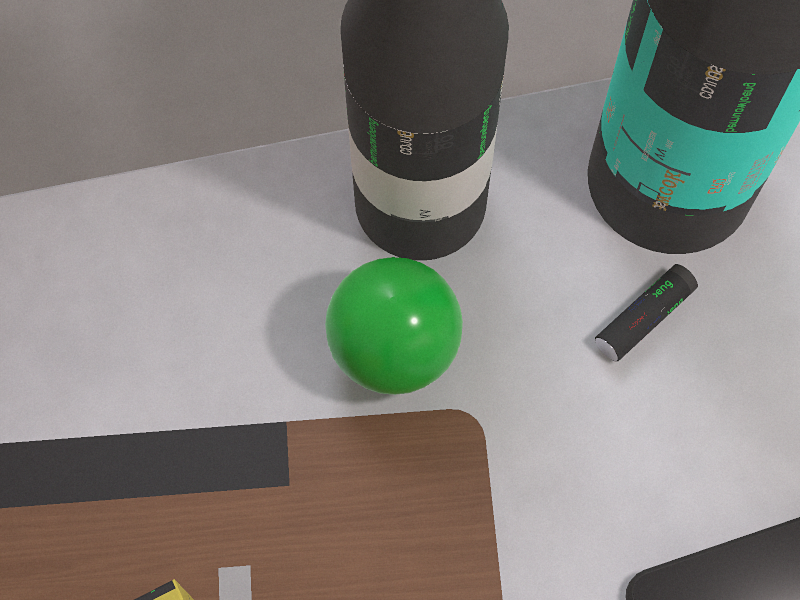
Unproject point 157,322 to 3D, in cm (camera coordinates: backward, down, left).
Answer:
(-56.7, 1.0, 10.6)

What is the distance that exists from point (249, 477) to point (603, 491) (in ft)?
0.484

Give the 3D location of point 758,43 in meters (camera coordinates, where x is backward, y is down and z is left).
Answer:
(-0.422, -0.084, -0.117)

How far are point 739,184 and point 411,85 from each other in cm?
15.4

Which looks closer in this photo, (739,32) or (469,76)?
(739,32)

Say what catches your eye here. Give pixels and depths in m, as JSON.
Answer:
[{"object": "battery", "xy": [646, 312], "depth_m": 0.552}]

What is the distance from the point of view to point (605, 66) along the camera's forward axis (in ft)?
3.348

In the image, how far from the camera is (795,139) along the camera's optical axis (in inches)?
23.60

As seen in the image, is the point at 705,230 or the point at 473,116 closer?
the point at 473,116

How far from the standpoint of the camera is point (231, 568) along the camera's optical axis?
1.726ft

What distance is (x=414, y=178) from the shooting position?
0.504 meters

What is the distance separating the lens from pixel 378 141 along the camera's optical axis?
487mm

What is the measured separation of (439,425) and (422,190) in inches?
4.06

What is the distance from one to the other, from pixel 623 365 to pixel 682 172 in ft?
0.308

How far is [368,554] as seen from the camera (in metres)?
0.528

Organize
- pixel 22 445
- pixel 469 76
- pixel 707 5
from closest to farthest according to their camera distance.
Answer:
pixel 707 5
pixel 469 76
pixel 22 445

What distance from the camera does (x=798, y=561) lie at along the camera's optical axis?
0.519 metres

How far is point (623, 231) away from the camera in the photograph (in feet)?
1.892
